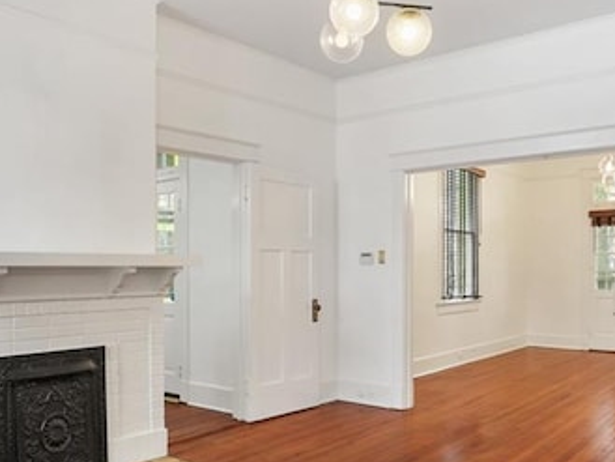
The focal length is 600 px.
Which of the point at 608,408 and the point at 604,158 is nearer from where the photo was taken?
the point at 608,408

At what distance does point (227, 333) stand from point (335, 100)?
2.58 meters

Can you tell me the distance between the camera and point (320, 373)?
5845 millimetres

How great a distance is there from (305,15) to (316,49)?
712 mm

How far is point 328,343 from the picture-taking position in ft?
19.6

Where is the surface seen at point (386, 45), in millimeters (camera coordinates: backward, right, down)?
(-5270, 695, -1587)

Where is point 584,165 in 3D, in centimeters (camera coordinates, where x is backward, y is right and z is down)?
(-928, 439, -103)

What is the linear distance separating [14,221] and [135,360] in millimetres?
1179

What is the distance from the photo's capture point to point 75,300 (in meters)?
3.88

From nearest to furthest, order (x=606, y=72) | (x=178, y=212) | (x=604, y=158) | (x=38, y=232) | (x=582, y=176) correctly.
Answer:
(x=38, y=232), (x=606, y=72), (x=178, y=212), (x=604, y=158), (x=582, y=176)

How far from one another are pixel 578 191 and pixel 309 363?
5.93 meters

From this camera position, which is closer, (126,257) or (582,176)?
(126,257)

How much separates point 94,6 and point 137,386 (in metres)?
2.50

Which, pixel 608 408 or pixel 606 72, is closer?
pixel 606 72

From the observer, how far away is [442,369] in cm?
757

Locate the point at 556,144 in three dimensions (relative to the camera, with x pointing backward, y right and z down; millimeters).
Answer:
(-4714, 1996, -684)

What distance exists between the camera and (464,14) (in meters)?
4.56

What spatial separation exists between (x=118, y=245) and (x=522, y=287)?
7.45m

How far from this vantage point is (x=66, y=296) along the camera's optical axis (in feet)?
12.6

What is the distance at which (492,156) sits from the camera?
16.8ft

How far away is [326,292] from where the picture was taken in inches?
235

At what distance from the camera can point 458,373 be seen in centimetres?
740

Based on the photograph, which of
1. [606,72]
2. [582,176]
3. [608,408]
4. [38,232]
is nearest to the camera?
[38,232]
